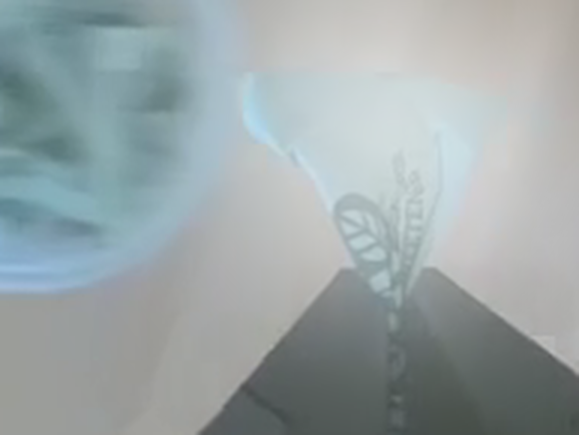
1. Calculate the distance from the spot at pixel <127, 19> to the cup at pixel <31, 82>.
3 cm.
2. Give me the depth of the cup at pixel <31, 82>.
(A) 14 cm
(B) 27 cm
B
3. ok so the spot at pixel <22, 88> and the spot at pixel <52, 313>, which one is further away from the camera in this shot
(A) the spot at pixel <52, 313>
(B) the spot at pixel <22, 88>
A
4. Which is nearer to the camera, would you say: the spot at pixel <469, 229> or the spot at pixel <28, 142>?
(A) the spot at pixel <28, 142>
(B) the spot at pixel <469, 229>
A
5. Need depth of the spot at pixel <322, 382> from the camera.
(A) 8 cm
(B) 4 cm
A
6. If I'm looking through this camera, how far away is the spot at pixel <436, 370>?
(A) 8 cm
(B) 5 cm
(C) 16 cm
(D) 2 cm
A
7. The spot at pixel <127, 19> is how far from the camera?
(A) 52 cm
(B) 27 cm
B
